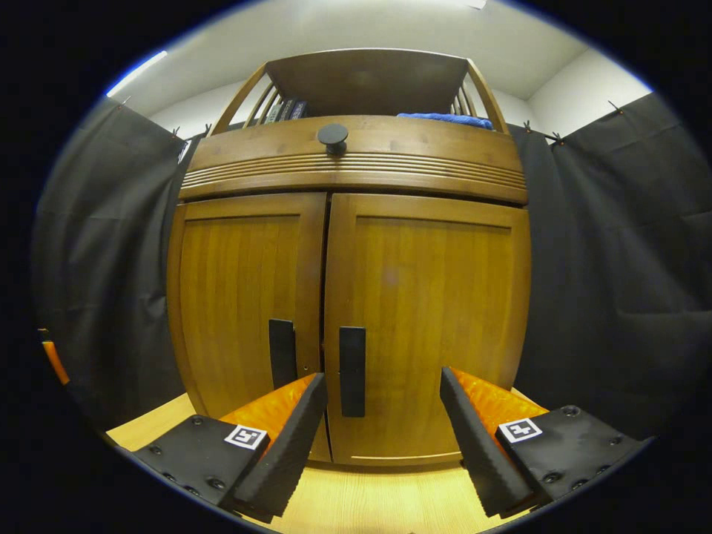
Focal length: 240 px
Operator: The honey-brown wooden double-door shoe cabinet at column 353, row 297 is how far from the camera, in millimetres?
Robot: 292 mm
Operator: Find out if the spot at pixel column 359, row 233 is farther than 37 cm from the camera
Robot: no
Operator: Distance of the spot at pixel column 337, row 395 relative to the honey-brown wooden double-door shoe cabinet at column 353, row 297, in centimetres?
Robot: 16.5 cm
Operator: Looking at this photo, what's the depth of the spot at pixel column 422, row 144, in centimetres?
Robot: 30.1 cm
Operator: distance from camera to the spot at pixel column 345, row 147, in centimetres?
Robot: 30.5 cm
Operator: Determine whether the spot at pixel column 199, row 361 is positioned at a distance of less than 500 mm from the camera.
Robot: yes
